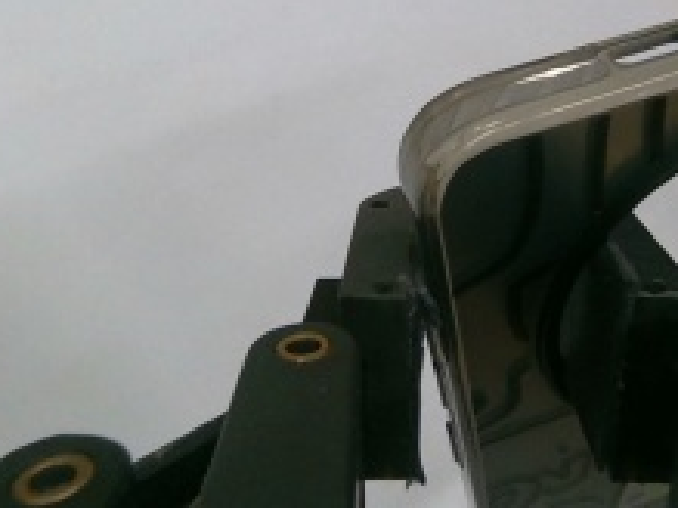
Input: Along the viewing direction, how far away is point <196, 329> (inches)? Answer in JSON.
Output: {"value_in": 10.4}
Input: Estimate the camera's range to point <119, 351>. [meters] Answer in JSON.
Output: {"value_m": 0.255}
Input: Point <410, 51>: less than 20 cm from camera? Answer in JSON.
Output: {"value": false}
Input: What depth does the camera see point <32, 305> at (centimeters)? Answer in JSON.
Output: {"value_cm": 25.8}
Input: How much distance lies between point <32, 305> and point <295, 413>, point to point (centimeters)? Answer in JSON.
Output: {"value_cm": 21.9}
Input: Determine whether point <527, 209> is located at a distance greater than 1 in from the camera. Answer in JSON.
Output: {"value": true}
